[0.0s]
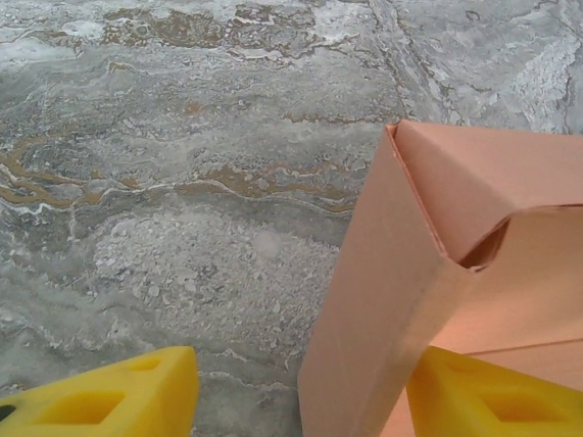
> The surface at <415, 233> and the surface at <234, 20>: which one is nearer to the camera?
the surface at <415, 233>
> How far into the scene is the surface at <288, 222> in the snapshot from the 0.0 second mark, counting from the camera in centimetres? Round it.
approximately 17 centimetres
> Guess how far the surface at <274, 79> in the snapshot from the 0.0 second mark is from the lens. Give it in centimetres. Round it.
approximately 21 centimetres
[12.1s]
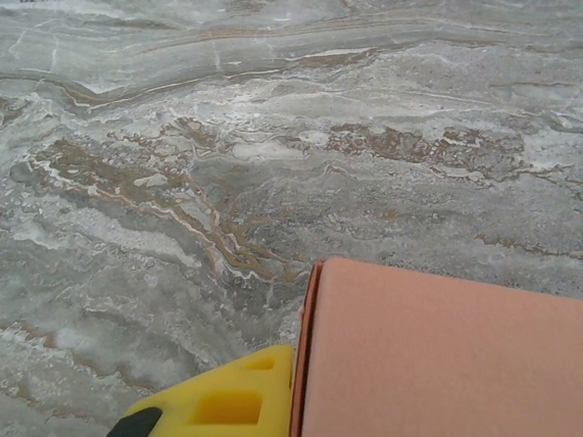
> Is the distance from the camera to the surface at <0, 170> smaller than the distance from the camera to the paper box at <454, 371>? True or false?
false
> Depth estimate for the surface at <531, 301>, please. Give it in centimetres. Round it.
approximately 7 centimetres
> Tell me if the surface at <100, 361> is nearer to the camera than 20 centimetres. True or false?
true
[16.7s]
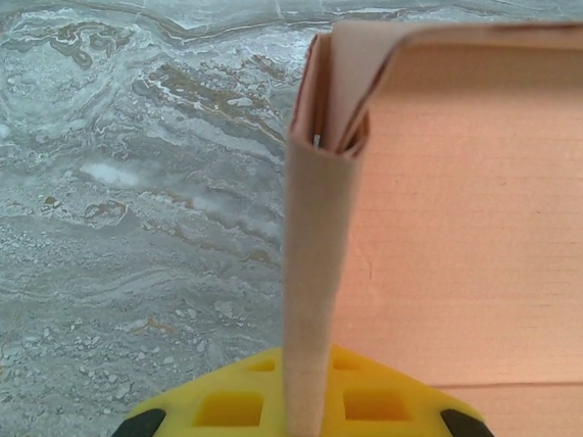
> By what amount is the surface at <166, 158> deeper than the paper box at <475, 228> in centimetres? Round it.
approximately 15 centimetres
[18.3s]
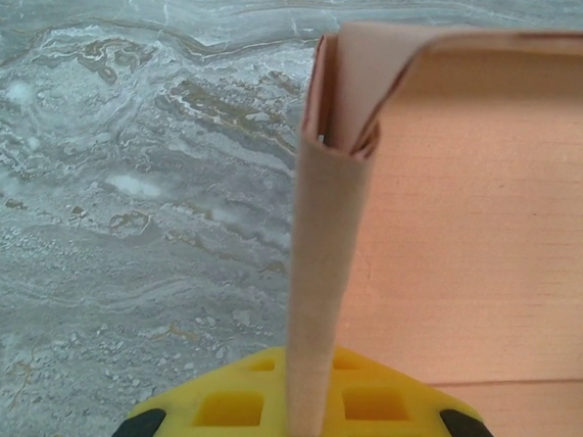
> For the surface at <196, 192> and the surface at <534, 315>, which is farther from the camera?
the surface at <196, 192>
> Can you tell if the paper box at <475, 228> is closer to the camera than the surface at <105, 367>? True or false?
true
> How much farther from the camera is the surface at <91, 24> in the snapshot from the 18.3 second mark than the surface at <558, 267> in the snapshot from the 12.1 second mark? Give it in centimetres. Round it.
12 centimetres
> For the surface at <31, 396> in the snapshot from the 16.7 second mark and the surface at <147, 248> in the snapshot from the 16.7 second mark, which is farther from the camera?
the surface at <147, 248> in the snapshot from the 16.7 second mark
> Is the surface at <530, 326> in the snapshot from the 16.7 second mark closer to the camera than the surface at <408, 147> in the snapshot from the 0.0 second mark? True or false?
false
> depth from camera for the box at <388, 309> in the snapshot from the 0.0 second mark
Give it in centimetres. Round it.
approximately 8 centimetres
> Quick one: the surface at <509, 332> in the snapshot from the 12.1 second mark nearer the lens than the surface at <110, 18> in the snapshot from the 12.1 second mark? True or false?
true
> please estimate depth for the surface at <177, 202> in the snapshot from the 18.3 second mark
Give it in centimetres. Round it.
approximately 24 centimetres
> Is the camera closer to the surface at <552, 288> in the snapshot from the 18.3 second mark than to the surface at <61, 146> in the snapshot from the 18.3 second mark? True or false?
true
